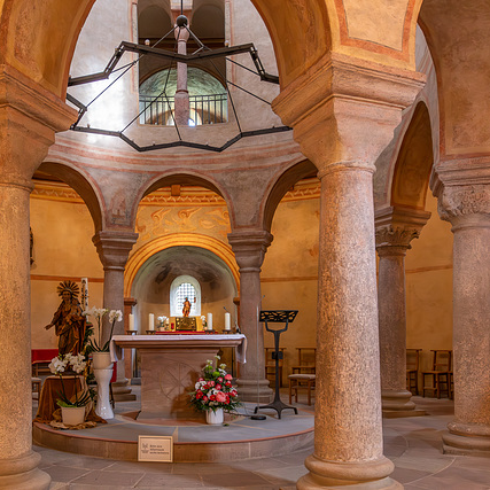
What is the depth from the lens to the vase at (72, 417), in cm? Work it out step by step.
Edges: (61, 415), (85, 415)
True size across the line of sight ≈ 32.3 cm
Size in pixels = 85 - 61 = 24 px
Focal length ≈ 600 px
Depth = focal length · true size / size in pixels = 600 · 32.3 / 24 = 807.5 cm
